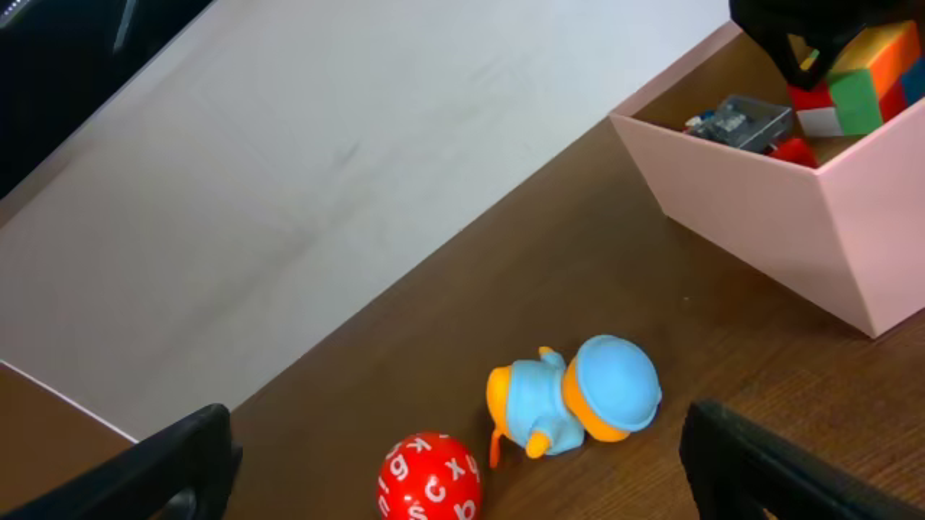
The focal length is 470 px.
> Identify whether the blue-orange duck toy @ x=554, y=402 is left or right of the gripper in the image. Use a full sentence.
The side of the gripper that the blue-orange duck toy @ x=554, y=402 is on is the right.
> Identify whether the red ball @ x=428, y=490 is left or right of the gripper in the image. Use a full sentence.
The side of the gripper that the red ball @ x=428, y=490 is on is the left.
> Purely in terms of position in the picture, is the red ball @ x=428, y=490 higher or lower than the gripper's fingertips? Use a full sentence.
The red ball @ x=428, y=490 is lower in the picture.
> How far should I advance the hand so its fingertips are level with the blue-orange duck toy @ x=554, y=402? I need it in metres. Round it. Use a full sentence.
Measured along the approach axis, the fingertips are short of the blue-orange duck toy @ x=554, y=402 by 0.14m.
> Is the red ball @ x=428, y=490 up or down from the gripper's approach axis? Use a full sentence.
To aim directly at the red ball @ x=428, y=490, the end effector must shift, in its own frame, down.
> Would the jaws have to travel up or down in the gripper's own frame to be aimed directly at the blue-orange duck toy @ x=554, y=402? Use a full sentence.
In the gripper's own frame, the vertical direction toward the blue-orange duck toy @ x=554, y=402 is down.
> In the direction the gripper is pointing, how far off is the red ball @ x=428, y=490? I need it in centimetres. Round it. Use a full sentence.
Moving straight along its axis, the tool tip reaches the level of the red ball @ x=428, y=490 after 11cm.
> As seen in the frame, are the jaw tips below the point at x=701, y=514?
No.
